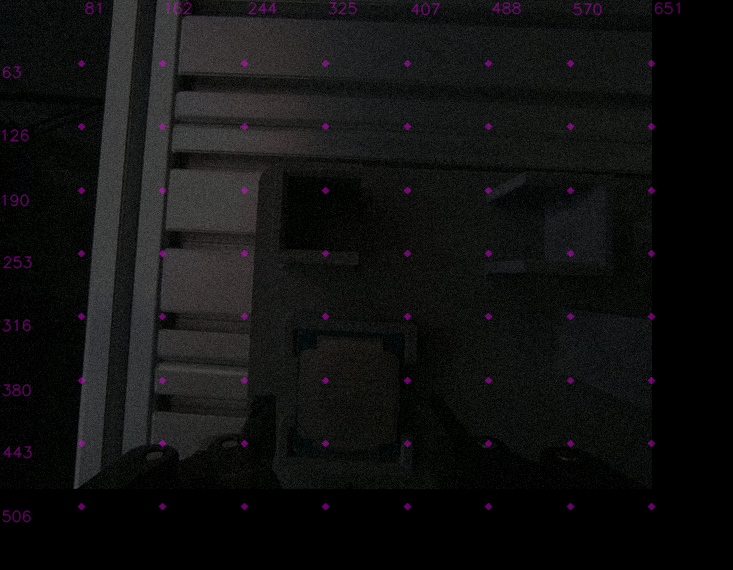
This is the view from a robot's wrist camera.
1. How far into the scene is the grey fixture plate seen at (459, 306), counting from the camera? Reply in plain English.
It's about 187 mm away.
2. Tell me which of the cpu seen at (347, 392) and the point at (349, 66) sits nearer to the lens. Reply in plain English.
Pretty sure it's the cpu seen at (347, 392).
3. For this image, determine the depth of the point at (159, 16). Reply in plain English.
206 mm or so.
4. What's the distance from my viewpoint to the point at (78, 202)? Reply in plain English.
Approximately 1068 mm.
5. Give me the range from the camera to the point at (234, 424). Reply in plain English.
I'd estimate 192 mm.
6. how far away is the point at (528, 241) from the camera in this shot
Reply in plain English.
Somewhere near 187 mm.
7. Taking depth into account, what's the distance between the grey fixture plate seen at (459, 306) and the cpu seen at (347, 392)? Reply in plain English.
Roughly 65 mm.
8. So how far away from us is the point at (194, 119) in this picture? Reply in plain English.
204 mm.
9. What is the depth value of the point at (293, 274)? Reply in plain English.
Estimated at 190 mm.
